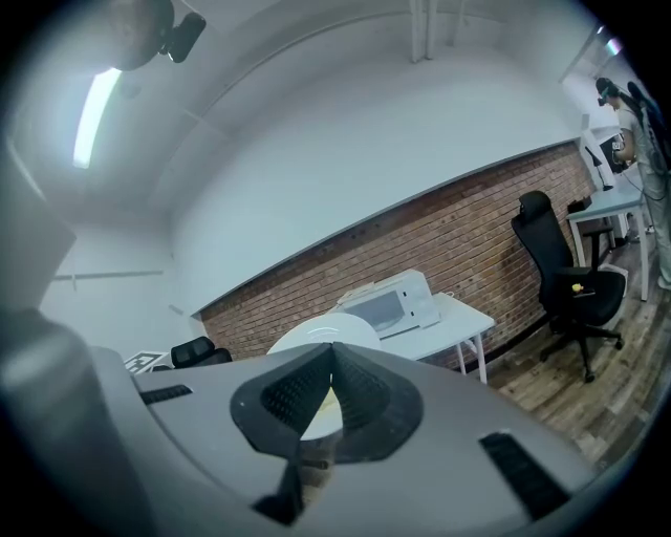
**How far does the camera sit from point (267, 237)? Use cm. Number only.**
120.2

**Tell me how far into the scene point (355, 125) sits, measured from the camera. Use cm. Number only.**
95.4

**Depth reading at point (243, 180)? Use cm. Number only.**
124.1

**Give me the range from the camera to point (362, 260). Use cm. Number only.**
115.7

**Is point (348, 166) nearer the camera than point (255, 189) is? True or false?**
True

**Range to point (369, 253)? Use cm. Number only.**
114.0

